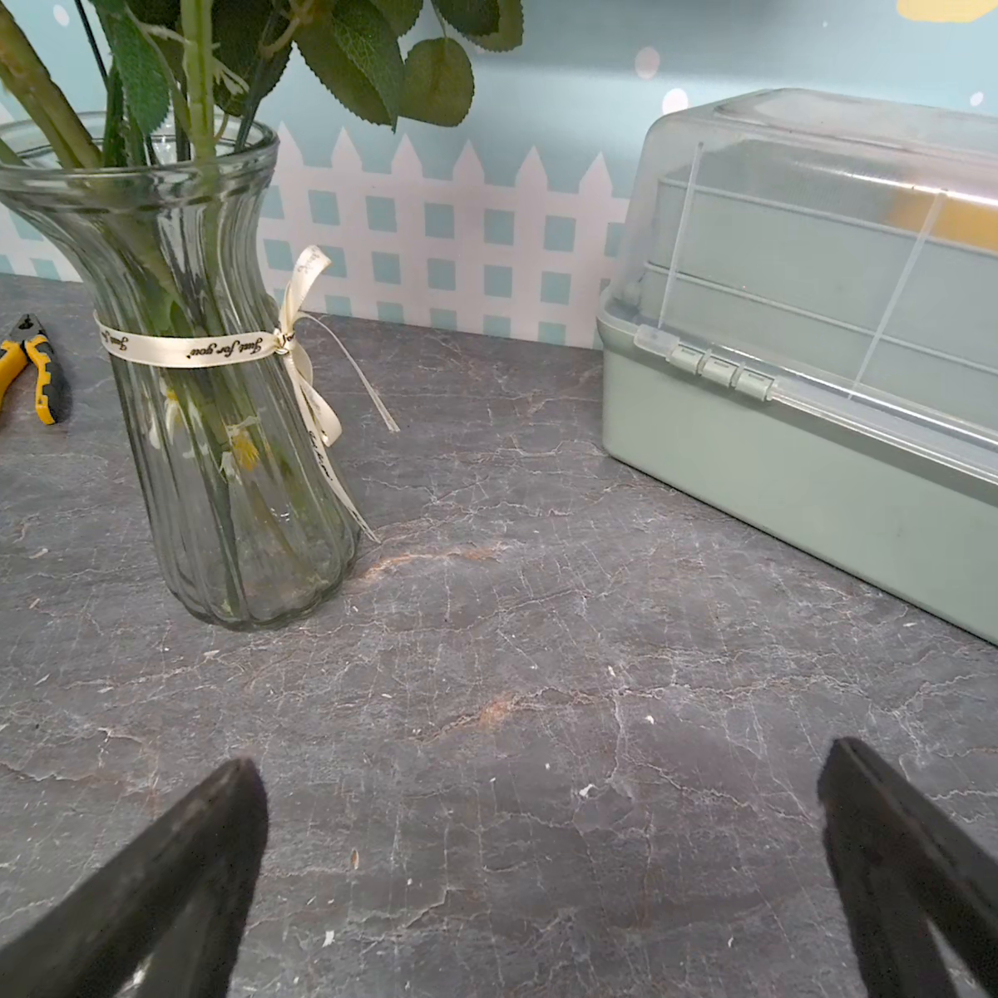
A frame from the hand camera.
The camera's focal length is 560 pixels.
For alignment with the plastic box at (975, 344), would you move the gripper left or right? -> Right
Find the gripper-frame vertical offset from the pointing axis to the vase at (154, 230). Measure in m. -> Up by 0.074 m
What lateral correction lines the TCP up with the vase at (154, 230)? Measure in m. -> Left by 0.137 m
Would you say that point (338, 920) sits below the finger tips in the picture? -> Yes
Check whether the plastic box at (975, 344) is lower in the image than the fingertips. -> No
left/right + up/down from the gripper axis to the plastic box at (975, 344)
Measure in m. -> Right by 0.204 m; up by 0.026 m
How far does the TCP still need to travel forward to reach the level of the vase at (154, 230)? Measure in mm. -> 153 mm
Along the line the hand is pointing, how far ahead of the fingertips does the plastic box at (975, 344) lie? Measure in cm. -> 19.9 cm
